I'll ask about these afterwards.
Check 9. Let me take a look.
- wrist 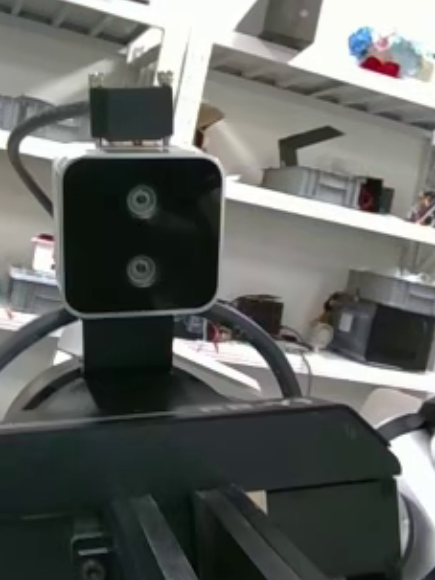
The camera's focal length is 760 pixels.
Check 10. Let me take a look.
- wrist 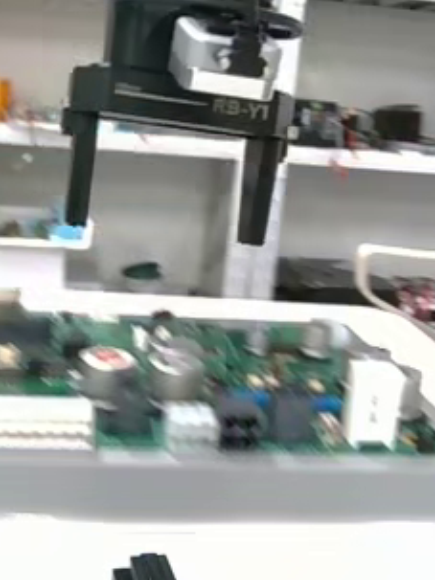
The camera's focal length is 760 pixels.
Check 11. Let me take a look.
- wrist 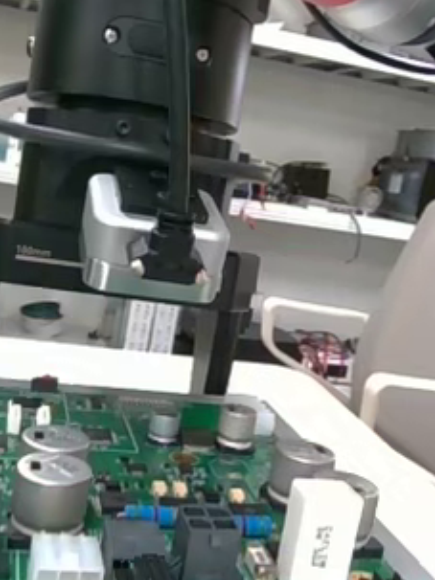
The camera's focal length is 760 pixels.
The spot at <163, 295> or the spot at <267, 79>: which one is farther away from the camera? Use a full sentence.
From the camera's viewpoint, the farther of the spot at <163, 295> and the spot at <267, 79> is the spot at <267, 79>.

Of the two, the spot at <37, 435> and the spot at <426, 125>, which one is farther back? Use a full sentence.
Looking at the spot at <37, 435> and the spot at <426, 125>, the one further back is the spot at <426, 125>.

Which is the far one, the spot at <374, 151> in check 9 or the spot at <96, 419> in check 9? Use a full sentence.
As for the spot at <374, 151> in check 9 and the spot at <96, 419> in check 9, the farther away is the spot at <374, 151> in check 9.

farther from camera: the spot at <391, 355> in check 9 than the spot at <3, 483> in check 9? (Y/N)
Y

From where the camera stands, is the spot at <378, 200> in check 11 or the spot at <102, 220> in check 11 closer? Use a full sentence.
Of the two, the spot at <378, 200> in check 11 and the spot at <102, 220> in check 11, the one nearest the camera is the spot at <102, 220> in check 11.

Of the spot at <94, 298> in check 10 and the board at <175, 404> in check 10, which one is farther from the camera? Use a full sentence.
Seen from the camera, of the board at <175, 404> in check 10 and the spot at <94, 298> in check 10 the further one is the spot at <94, 298> in check 10.

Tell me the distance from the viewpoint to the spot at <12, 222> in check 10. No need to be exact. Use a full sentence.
Along the camera's viewing axis, the spot at <12, 222> in check 10 is 2.7 m out.

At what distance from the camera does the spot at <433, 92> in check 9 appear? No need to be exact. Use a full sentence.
The estimated depth of the spot at <433, 92> in check 9 from the camera is 3.0 m.

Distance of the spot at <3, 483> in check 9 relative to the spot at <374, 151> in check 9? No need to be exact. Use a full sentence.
The vector from the spot at <374, 151> in check 9 to the spot at <3, 483> in check 9 has a length of 3.3 m.

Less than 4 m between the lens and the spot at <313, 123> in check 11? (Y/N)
Y

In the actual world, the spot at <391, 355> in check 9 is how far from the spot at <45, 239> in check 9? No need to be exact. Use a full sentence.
The spot at <45, 239> in check 9 lies at a distance from the spot at <391, 355> in check 9 of about 1.4 m.

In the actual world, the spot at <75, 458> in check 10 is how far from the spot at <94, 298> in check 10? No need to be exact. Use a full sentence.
The spot at <94, 298> in check 10 lies at a distance from the spot at <75, 458> in check 10 of about 0.7 m.

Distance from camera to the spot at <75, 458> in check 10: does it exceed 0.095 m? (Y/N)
Y

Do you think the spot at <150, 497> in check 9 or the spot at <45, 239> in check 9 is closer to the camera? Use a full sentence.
The nearer to the camera, of the spot at <150, 497> in check 9 and the spot at <45, 239> in check 9, is the spot at <150, 497> in check 9.

